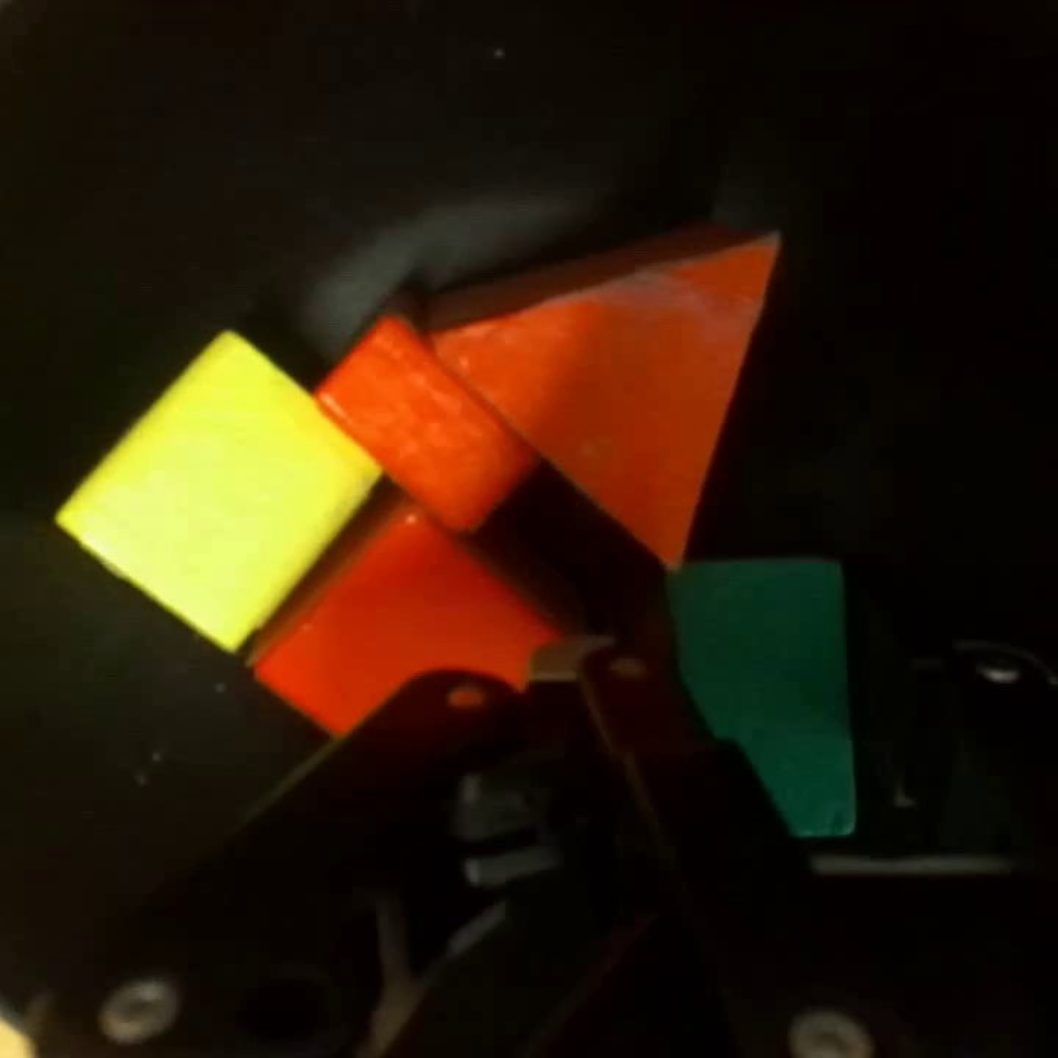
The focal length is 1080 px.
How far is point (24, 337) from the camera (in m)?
0.13
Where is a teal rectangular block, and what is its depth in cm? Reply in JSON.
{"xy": [757, 607], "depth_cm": 15.9}
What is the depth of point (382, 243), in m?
0.17
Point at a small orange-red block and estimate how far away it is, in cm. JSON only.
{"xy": [437, 438], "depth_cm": 14.1}
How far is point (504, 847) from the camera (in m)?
0.12
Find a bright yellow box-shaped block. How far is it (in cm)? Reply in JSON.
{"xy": [228, 487], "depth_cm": 14.4}
